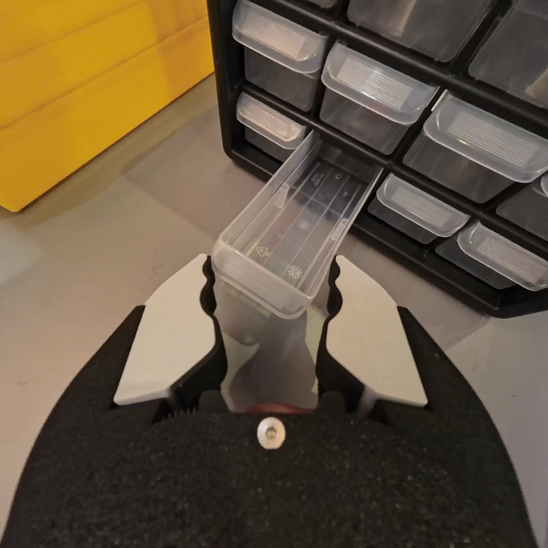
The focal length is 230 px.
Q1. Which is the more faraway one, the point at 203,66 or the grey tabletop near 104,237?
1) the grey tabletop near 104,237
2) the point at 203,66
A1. 2

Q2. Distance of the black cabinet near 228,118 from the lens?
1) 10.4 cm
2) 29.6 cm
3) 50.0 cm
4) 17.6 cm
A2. 4

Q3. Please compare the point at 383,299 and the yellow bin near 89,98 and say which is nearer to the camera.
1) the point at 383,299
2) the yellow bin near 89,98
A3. 1

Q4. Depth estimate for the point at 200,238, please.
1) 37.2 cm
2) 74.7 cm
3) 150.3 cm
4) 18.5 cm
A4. 4

